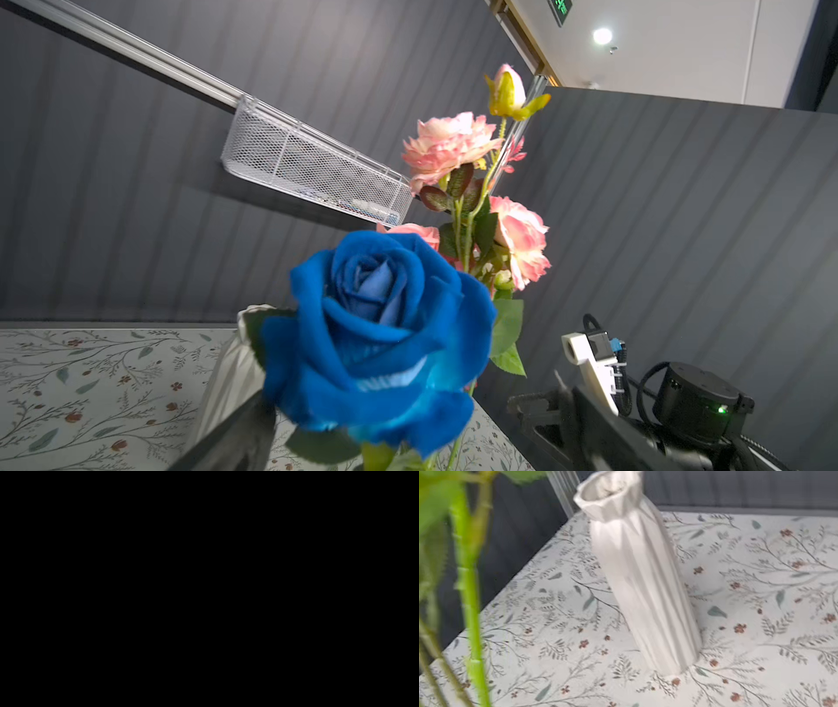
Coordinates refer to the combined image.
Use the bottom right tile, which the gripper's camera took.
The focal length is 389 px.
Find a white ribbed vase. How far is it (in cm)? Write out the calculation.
Pixel: (643, 577)
Opposite edges: (608, 584), (676, 557)
Apparent size = √((676 - 608)² + (584 - 557)²) = 73 px
Actual size ≈ 7.8 cm
Depth = focal length · actual size / apparent size = 389 · 7.8 / 73 = 41.6 cm
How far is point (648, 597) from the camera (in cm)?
41.8
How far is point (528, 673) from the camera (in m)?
0.60
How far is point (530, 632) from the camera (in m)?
0.67
